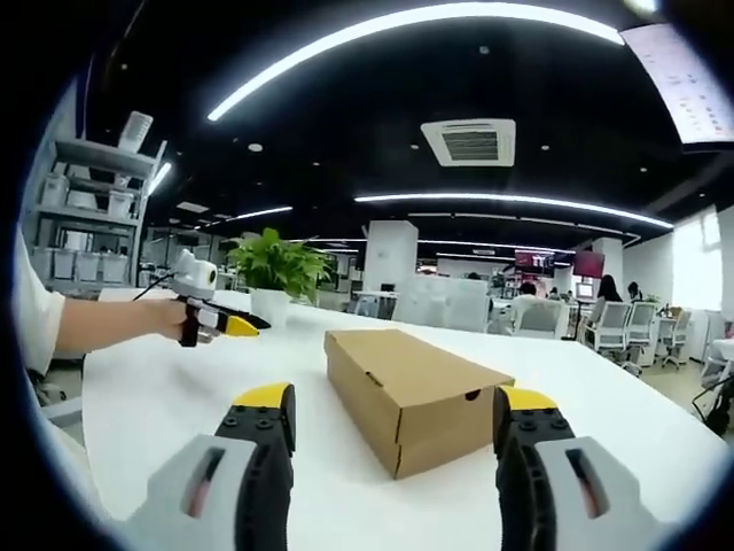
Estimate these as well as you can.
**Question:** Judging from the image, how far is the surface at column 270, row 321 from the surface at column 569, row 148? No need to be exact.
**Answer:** 325 cm.

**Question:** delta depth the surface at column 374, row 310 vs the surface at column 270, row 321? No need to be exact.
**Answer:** 347 cm.

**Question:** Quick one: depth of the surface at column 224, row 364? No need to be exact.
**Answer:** 39 cm.

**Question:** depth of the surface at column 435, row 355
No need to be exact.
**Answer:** 33 cm.

